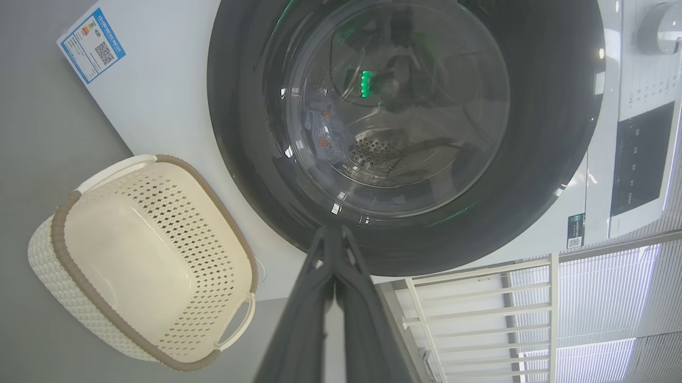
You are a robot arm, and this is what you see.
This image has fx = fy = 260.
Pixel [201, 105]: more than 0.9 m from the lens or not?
Nope.
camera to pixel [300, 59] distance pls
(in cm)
35.0
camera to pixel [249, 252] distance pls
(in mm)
509
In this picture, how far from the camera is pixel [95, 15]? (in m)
0.348
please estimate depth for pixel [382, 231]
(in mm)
419
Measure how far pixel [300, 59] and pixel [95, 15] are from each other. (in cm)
31.1
